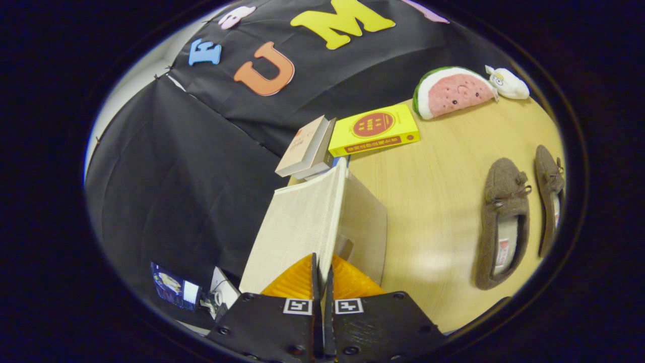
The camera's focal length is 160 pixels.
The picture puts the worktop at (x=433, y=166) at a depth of 30.3cm.
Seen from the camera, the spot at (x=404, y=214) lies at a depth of 29.4cm.
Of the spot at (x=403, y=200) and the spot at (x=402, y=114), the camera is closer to the spot at (x=403, y=200).
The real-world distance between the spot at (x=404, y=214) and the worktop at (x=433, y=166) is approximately 14.0cm.
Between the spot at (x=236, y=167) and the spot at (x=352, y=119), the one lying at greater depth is the spot at (x=236, y=167).
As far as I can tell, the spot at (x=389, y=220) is 30.8cm from the camera.
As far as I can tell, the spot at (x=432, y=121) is 37.2cm from the camera.
